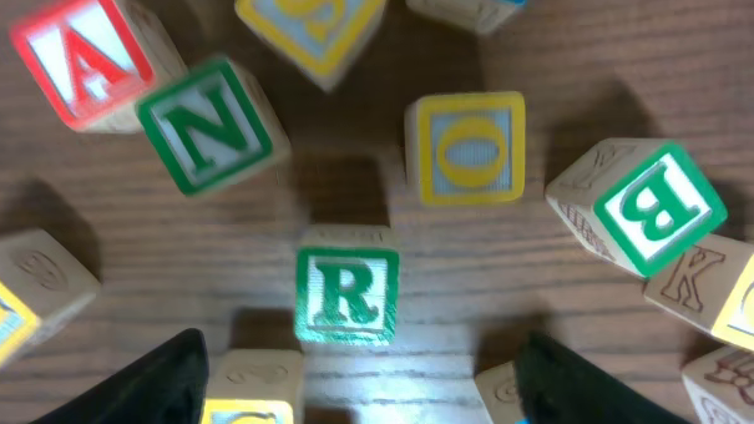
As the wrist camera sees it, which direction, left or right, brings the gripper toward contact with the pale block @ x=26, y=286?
left

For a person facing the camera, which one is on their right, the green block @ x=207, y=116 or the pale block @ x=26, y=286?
the pale block

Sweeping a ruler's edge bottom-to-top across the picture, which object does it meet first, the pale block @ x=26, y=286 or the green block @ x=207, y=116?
the pale block

